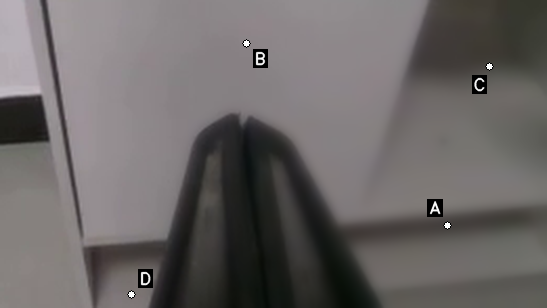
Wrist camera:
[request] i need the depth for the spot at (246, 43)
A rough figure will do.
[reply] 39cm
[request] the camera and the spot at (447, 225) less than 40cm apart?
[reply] no
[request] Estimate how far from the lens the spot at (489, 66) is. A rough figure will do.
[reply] 67cm
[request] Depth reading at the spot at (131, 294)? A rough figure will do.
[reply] 60cm
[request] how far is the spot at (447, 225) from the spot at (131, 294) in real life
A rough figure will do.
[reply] 32cm
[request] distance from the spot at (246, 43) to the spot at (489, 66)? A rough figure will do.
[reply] 35cm
